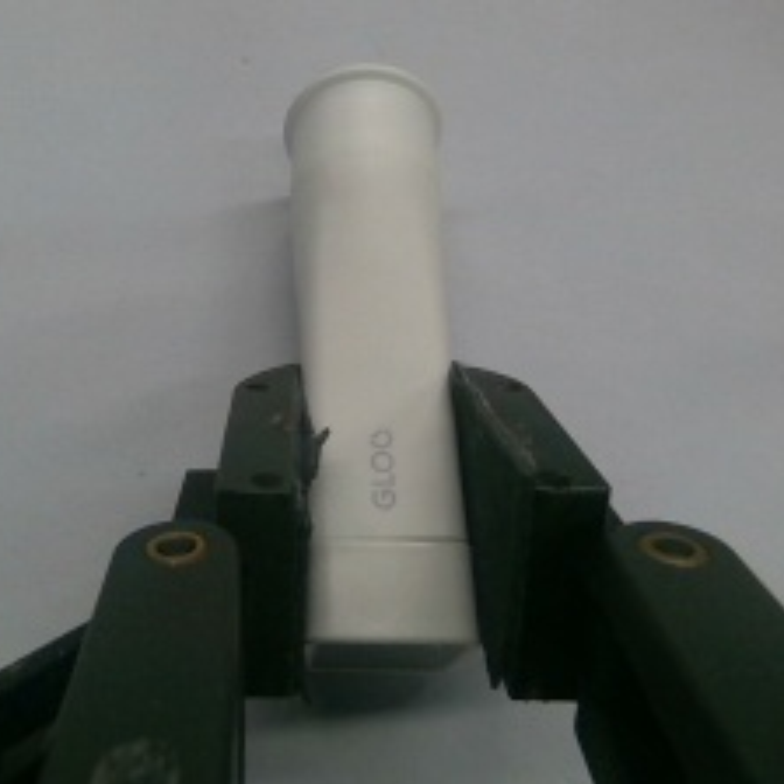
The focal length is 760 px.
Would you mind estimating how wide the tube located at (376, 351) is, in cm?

Something like 1.8 cm.

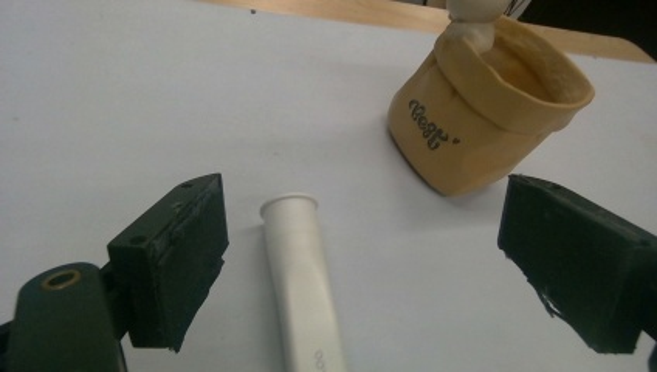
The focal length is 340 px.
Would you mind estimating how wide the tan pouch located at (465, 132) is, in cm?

Something like 9.9 cm.

